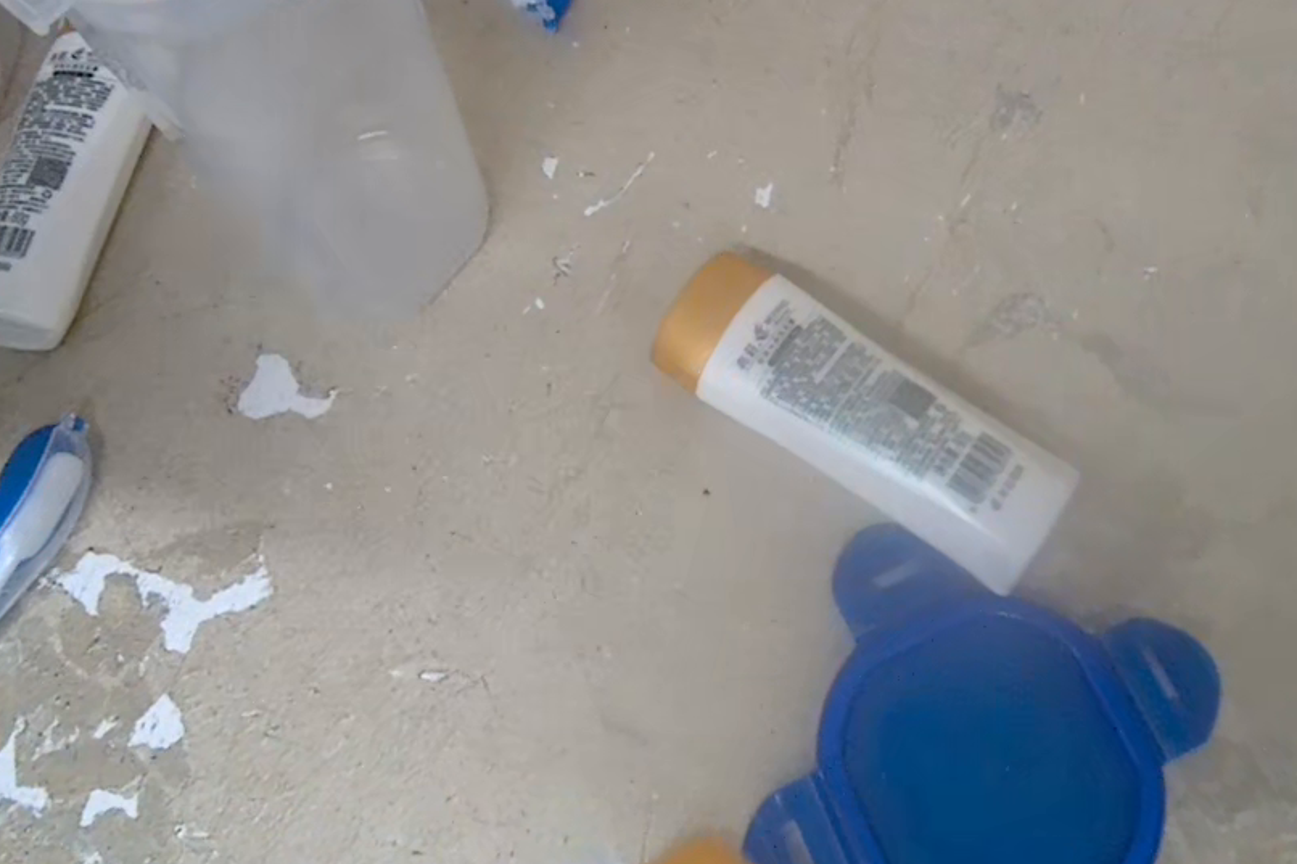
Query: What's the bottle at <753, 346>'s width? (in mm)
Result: Close to 35 millimetres.
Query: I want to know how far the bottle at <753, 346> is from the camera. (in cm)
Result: It's 30.3 centimetres away.
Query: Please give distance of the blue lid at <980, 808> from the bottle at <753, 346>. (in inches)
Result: Just about 5.0 inches.
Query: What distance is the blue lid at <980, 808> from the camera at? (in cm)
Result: I'd say 27.5 centimetres.
